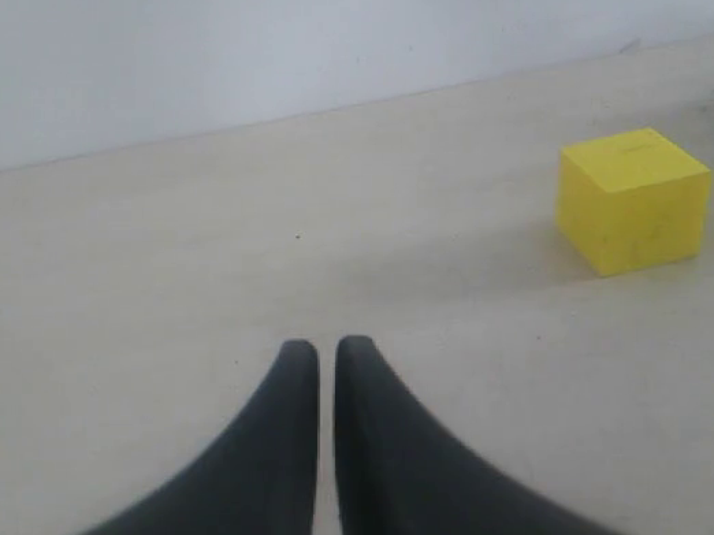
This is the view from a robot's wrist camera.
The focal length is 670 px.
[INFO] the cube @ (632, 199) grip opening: 9.1 cm.
